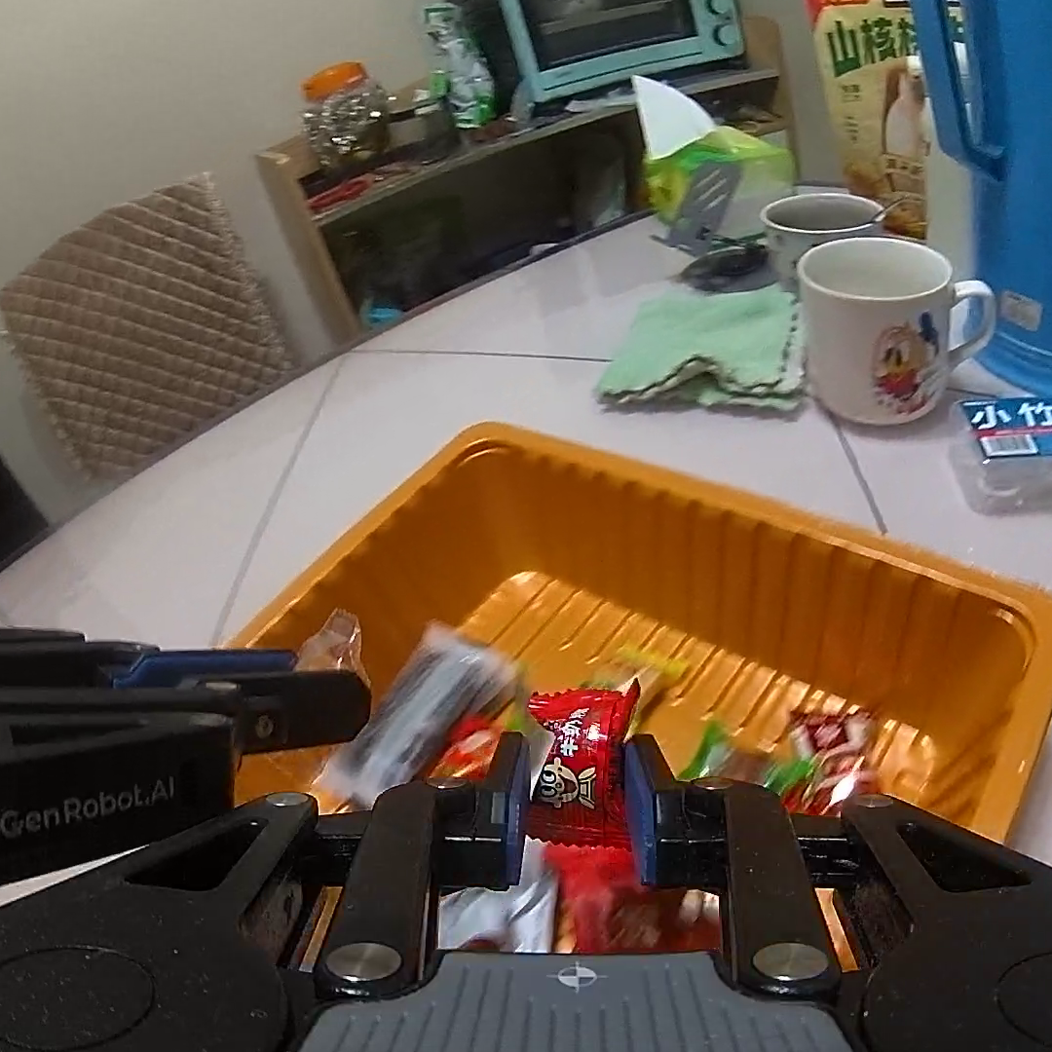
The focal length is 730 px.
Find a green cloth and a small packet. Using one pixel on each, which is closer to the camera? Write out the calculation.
Green cloth: pixel (699, 350), depth ~ 41.7 cm
Small packet: pixel (580, 807), depth ~ 13.7 cm
Depths: 13.7 < 41.7
Answer: small packet
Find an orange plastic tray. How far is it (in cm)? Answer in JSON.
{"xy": [558, 551], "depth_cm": 34.0}
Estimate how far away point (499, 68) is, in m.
1.032
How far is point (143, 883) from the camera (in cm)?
6.5
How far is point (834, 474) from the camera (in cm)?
36.1
